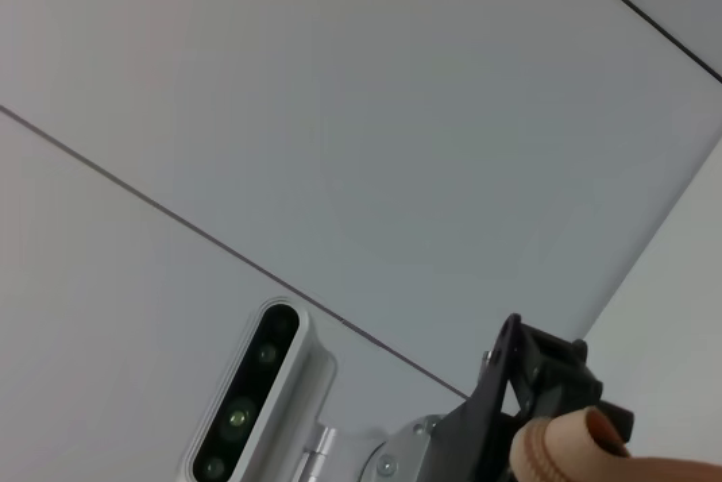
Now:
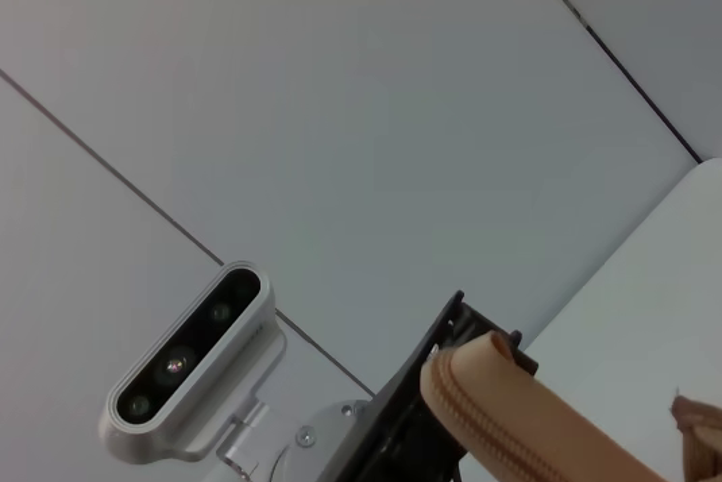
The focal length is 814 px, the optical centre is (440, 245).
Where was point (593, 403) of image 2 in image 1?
[672, 368]
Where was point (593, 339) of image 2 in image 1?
[663, 302]
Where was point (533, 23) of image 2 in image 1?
out of view
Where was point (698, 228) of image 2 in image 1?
out of view
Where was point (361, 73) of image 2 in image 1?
[388, 75]
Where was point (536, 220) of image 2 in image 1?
[587, 191]
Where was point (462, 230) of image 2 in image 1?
[514, 213]
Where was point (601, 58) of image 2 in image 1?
[628, 16]
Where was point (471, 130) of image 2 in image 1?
[507, 112]
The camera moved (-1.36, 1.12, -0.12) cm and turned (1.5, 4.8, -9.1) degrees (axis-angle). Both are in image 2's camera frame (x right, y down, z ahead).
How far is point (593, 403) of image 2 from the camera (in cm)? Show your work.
Match in image 1: (672, 368)
Lens distortion: small
With the camera's turn undone = (672, 368) rotated by (-1.5, -4.8, 9.1) degrees = (577, 417)
Disparity in x = 577 - 593 = -16 px
Pixels from centre = 577 - 440 = 137 px
Depth = (focal length · move right - pixels from centre · move ahead) / disparity = (814 · (-1.36) - 137 · (-0.12)) / (-16) = (-1107.04 - (-16.44)) / (-16) = -1090.6 / (-16) = 68.2 cm
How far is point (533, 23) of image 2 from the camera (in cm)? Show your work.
Match in image 1: out of view, so can't triangulate
Estimated depth ≈ 77.1 cm
